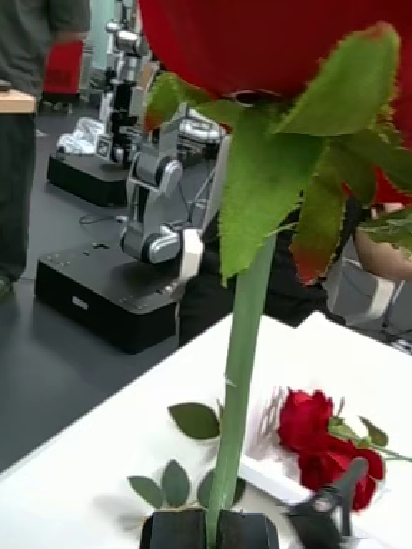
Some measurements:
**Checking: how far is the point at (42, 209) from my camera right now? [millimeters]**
3388 mm or so.

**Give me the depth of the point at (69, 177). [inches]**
Depth: 147.6 in.

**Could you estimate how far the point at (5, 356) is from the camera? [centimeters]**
202.5 cm from the camera.

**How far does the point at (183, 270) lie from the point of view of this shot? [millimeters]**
Looks like 1448 mm.

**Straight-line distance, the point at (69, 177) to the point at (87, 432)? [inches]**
Around 129.2 in.

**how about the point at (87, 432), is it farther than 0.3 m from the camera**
yes

